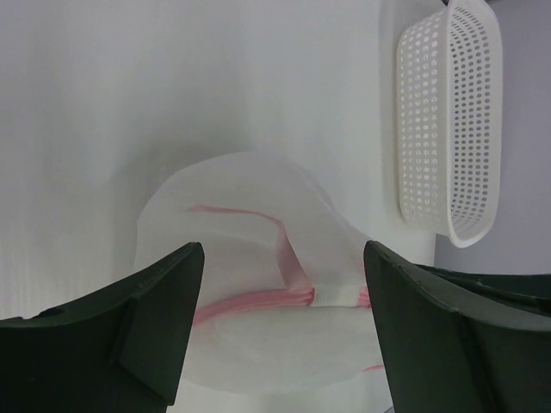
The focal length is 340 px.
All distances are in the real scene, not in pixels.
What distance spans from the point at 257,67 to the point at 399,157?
0.904 feet

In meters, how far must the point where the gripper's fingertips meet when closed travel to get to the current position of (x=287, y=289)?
0.019

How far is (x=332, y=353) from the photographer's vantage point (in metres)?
0.176

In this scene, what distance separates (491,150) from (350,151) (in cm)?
33.1

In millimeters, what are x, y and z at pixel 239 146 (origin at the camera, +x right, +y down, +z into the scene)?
(-37, -56, 314)

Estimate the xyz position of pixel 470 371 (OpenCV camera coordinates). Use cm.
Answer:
(3.6, 3.1, 6.4)

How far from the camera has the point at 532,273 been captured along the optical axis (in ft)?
1.915

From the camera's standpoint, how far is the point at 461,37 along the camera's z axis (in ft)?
1.848

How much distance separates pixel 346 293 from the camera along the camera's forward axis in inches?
6.33

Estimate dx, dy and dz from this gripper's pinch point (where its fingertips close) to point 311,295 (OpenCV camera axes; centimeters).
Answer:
(1.3, 2.1, 0.5)

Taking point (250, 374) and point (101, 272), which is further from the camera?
point (101, 272)

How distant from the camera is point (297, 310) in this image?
0.523ft

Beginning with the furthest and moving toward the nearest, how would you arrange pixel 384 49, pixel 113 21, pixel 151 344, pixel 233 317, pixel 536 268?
pixel 536 268
pixel 384 49
pixel 113 21
pixel 233 317
pixel 151 344

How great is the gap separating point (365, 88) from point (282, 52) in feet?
0.494

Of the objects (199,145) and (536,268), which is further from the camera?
(536,268)

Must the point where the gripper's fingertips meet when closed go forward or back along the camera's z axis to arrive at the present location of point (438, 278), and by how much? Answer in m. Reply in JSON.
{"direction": "back", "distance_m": 0.051}

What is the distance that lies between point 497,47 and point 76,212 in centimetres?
66.3

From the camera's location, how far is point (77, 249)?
228 mm

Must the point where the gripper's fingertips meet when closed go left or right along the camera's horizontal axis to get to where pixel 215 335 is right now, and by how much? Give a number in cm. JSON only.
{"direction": "left", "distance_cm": 3.3}

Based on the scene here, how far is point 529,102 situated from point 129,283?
0.703 m

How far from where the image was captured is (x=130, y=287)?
92mm

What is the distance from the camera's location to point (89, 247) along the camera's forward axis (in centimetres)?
23.3

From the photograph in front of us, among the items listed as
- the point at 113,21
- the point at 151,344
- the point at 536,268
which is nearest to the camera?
the point at 151,344

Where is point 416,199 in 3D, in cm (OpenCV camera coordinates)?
(19.8, -1.1, 48.7)

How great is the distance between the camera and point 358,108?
1.432 ft

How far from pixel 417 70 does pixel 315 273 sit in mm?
411

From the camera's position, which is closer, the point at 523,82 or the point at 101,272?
the point at 101,272
